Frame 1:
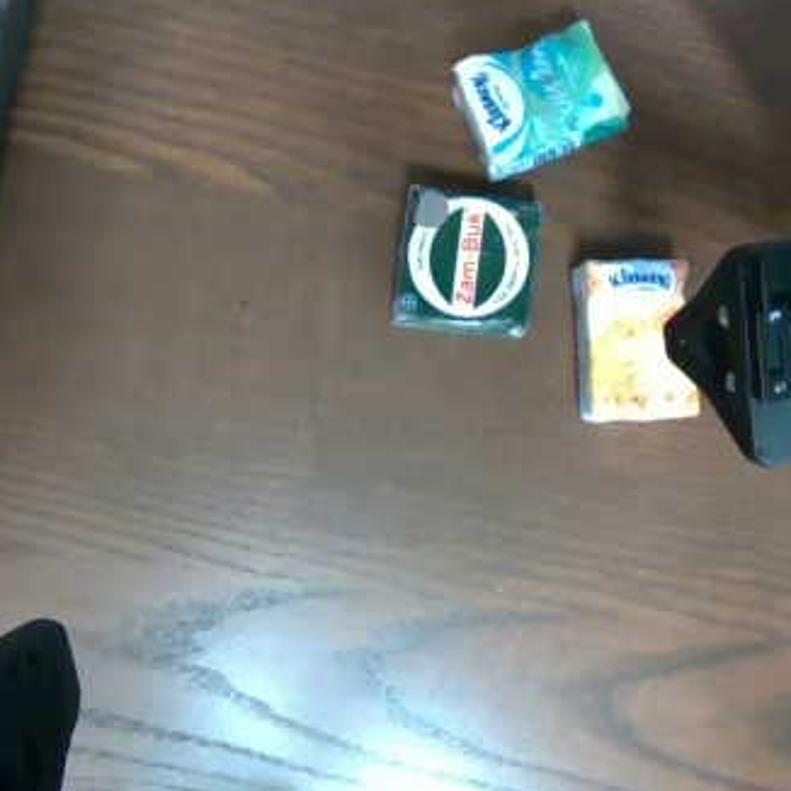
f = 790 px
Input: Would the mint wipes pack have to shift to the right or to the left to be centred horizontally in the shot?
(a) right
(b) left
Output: (b)
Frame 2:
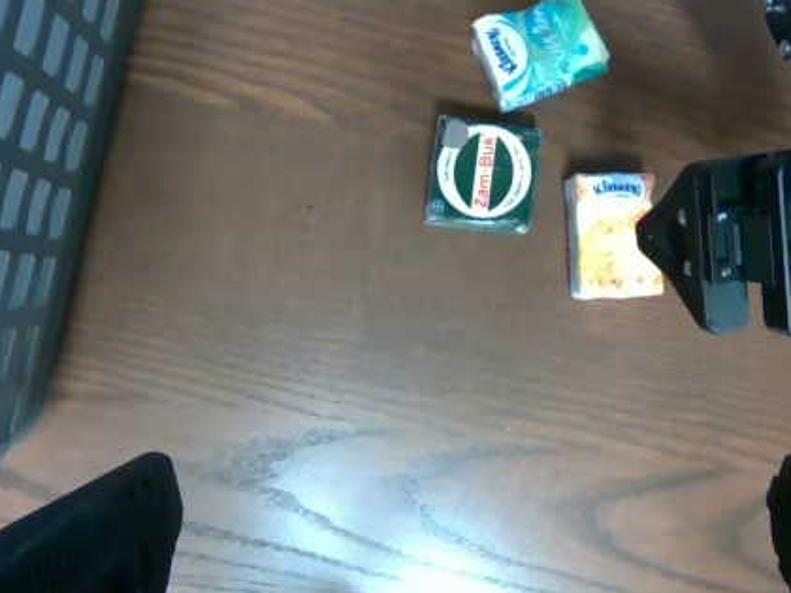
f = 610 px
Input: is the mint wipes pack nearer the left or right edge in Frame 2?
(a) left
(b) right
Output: (b)
